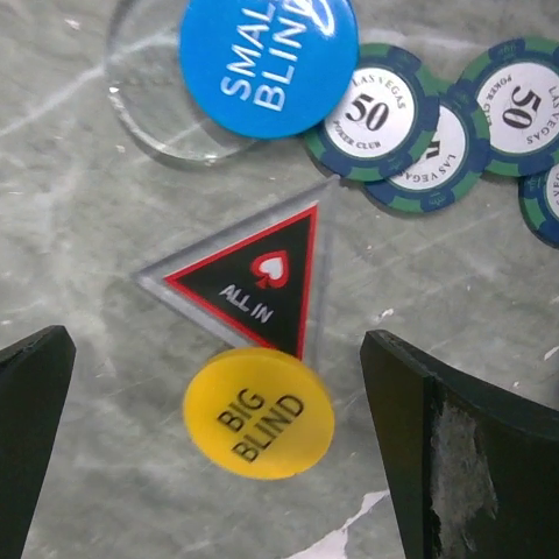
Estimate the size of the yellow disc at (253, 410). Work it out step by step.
Physical size ≈ 4.9 cm
Edge pixels: (193, 380), (327, 447)
Apparent size = sqrt((327 - 193)^2 + (447 - 380)^2) = 150 px
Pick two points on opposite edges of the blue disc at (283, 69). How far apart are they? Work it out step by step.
Physical size ≈ 4.8 cm
Edge pixels: (182, 69), (353, 69)
Apparent size = 353 - 182 = 171 px
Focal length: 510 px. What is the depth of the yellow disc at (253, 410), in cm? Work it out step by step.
Depth = focal length * physical size / apparent size = 510 * 4.9 / 150 = 16.7 cm
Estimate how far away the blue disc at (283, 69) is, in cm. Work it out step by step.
Depth = focal length * physical size / apparent size = 510 * 4.8 / 171 = 14.3 cm
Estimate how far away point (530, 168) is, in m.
0.151
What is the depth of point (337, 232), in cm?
16.3
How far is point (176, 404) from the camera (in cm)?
17.8
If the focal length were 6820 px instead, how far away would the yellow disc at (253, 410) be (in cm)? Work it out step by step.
Depth = focal length * physical size / apparent size = 6820 * 4.9 / 150 = 222.8 cm
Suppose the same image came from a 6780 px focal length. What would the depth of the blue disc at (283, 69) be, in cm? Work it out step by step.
Depth = focal length * physical size / apparent size = 6780 * 4.8 / 171 = 190.3 cm
